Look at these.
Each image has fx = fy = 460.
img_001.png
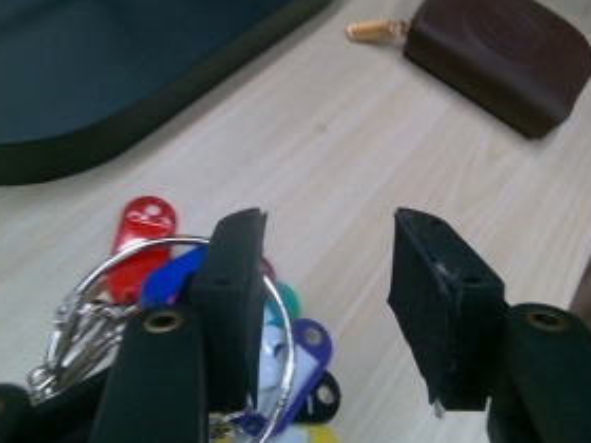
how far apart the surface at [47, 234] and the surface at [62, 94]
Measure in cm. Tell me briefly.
I get 6.8cm.
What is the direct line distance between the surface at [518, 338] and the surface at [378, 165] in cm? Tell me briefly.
Around 17.3cm, point to point.
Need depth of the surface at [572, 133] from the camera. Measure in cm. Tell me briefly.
Close to 28.6cm.
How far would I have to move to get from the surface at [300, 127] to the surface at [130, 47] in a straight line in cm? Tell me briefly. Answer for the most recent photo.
Best guess: 9.3cm.
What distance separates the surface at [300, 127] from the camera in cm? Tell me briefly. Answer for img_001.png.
23.1cm, roughly.
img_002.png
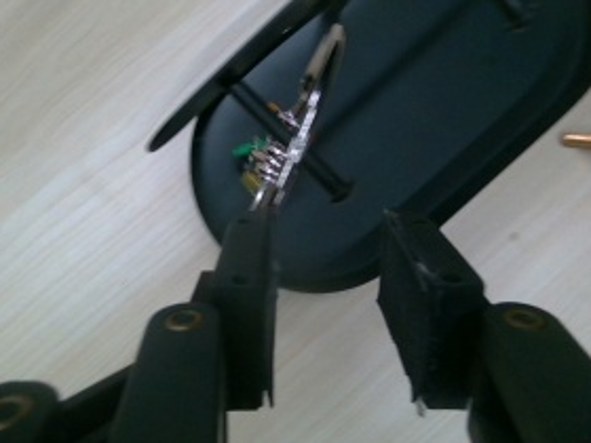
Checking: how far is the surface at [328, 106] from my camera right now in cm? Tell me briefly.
I'd say 29.0cm.
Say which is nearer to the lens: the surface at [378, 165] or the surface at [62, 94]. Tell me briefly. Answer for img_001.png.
The surface at [62, 94] is in front.
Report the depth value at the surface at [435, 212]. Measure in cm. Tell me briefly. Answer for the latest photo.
30.4cm from the camera.
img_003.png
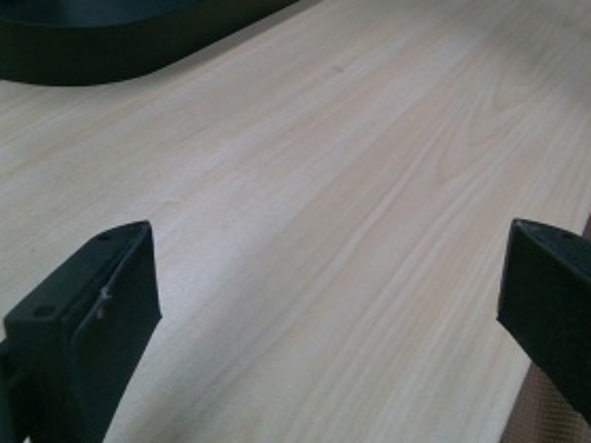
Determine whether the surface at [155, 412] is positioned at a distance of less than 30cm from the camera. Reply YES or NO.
YES.
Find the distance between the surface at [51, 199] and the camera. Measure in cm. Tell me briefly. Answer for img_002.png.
About 27.7cm from the camera.
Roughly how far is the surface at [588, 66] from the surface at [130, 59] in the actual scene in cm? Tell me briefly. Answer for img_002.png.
The distance is about 29.1cm.
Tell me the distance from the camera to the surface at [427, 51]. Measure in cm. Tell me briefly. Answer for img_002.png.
I'd say 29.4cm.
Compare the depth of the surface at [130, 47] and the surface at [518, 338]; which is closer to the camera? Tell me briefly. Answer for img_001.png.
It's the surface at [518, 338].
